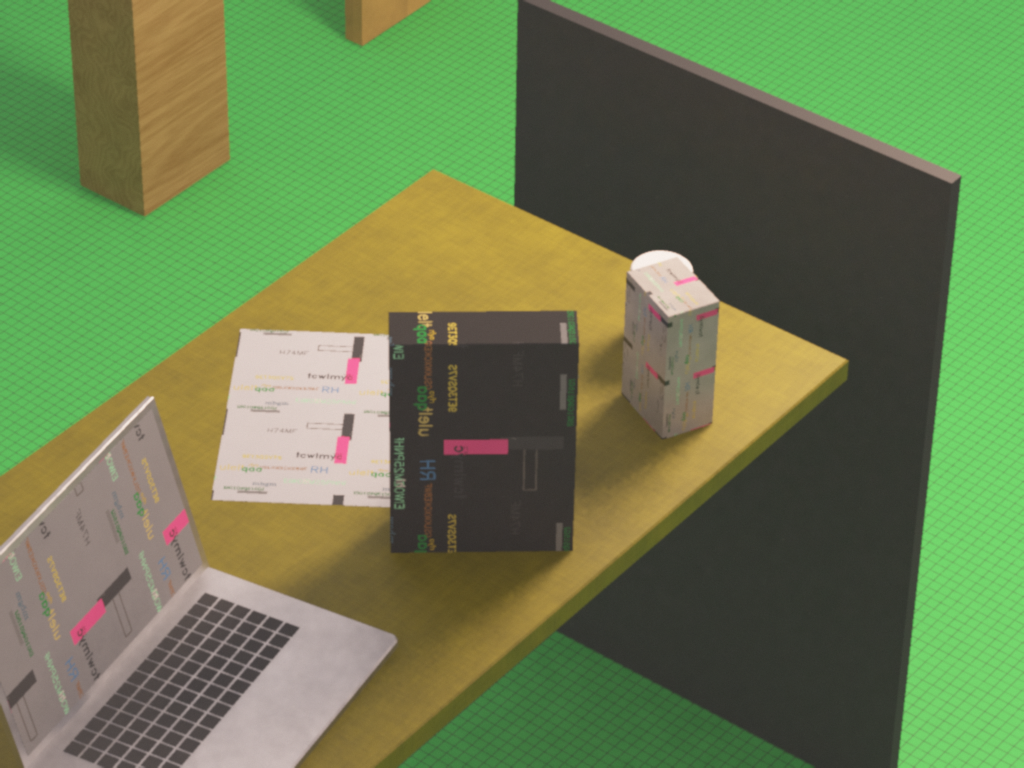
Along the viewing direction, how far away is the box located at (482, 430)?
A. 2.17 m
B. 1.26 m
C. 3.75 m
C.
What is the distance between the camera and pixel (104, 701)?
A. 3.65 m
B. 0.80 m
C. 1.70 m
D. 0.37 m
A.
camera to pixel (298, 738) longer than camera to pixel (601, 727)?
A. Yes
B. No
B.
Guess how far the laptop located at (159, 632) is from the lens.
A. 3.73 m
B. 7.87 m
A.
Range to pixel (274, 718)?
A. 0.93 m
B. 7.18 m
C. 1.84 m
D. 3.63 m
D.
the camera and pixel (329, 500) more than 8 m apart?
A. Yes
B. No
B.
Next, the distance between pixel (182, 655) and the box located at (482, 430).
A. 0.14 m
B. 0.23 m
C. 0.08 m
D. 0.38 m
D.
